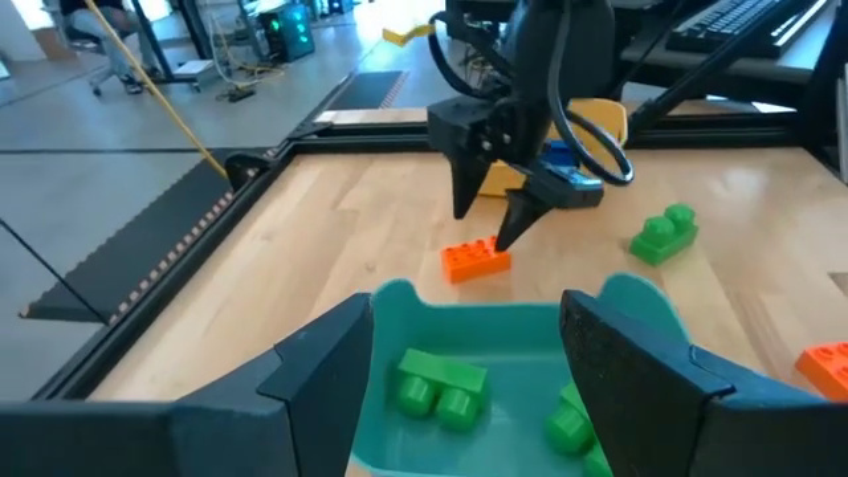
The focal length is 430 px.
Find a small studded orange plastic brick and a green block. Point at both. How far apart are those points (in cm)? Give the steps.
Small studded orange plastic brick: at (472, 260), depth ≈ 41.9 cm
Green block: at (667, 236), depth ≈ 40.3 cm
Difference across the image ≈ 18.4 cm
Depth difference = 41.9 - 40.3 = 1.6 cm
Straight-line distance = √(difference across the image² + depth difference²) = √(18.4² + 1.6²) = 18.5 cm
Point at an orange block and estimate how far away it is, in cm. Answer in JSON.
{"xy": [823, 362], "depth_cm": 29.6}
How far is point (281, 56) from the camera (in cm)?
436.0
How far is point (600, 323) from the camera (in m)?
0.09
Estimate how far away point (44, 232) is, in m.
2.21
